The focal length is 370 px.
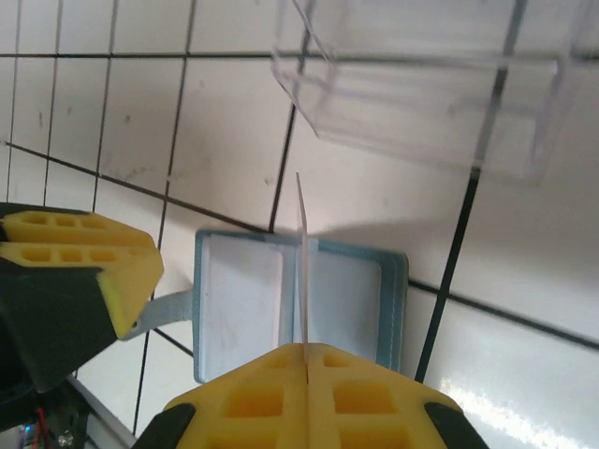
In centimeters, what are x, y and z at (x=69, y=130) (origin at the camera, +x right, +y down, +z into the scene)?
(-21.9, -9.4, 35.0)

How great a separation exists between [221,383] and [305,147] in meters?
0.150

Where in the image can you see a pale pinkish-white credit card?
[304, 290]

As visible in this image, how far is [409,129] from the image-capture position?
0.167 m

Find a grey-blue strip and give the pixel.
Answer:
(167, 313)

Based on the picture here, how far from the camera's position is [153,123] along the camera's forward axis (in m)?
0.276

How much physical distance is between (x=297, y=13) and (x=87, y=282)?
0.171m

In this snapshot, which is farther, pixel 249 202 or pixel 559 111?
pixel 249 202

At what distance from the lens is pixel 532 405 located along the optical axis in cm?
14.4

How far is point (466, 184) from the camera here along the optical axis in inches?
6.11

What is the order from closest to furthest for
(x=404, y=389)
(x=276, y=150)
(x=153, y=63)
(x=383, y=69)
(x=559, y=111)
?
(x=404, y=389) → (x=559, y=111) → (x=383, y=69) → (x=276, y=150) → (x=153, y=63)

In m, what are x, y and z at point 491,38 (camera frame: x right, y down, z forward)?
(0.077, -0.076, 0.147)

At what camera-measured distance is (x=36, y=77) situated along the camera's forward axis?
38.8 cm

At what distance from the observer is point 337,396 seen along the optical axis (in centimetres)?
6.8

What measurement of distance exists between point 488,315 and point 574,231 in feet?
0.149

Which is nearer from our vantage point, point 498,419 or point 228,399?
point 228,399

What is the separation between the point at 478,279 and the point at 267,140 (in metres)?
0.133

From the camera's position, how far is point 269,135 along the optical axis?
214 millimetres

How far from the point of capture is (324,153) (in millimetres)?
194
